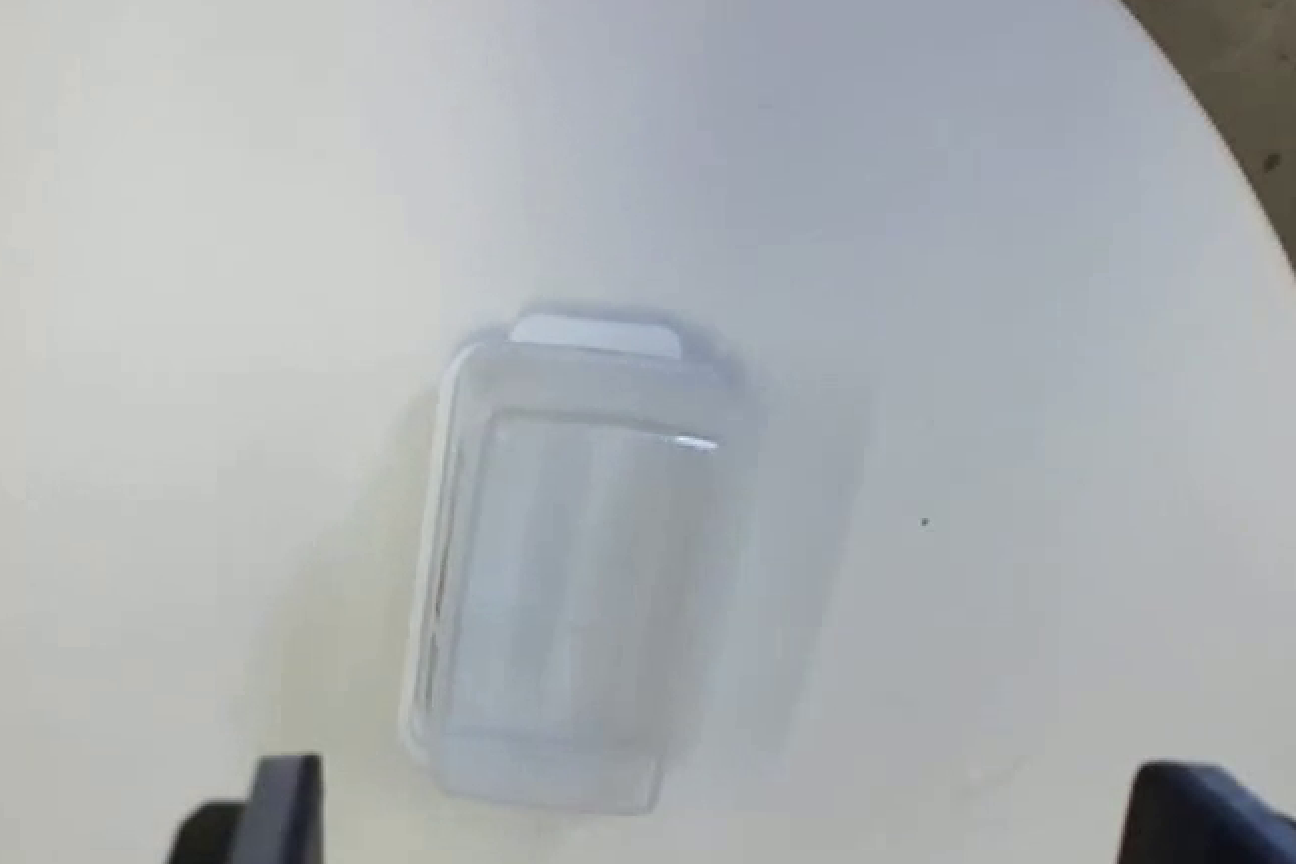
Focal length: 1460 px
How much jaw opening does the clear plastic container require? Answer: 10.9 centimeters
